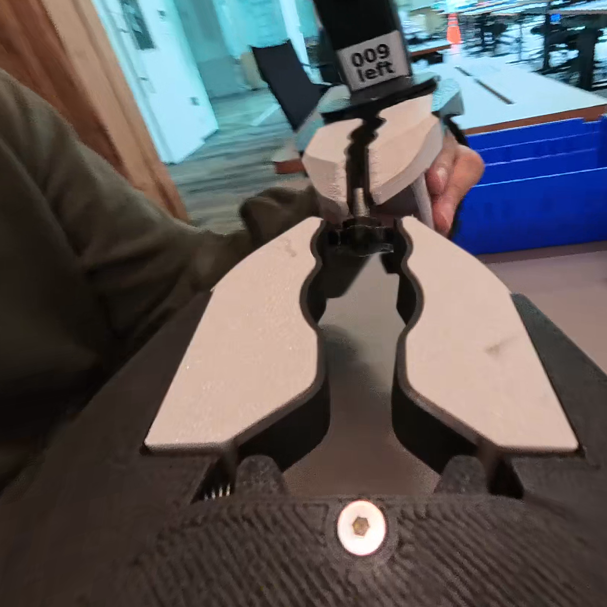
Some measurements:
**Question:** For this photo, is the black knob seen at (359, 241) or the spot at pixel (249, 142) closer to the camera?
**Answer:** the black knob seen at (359, 241)

**Question:** depth from camera for the spot at pixel (162, 504)
Round it. Write numbers in words.
**Answer:** six centimetres

**Question:** Is the separation between the spot at pixel (370, 220) and the camera under 6.6 centimetres?
**Answer:** no

**Question:** Taking depth into account, what's the distance between the black knob seen at (359, 241) and the spot at pixel (370, 220)? Round it. Write numbers in words.
**Answer:** one centimetre

**Question:** Is the distance from the camera to the spot at pixel (14, 430) greater than the distance to the spot at pixel (459, 263)?
**Answer:** yes

**Question:** Along the viewing direction, how far away is the spot at pixel (104, 218)? Round it. Write numbers in words.
**Answer:** forty-one centimetres

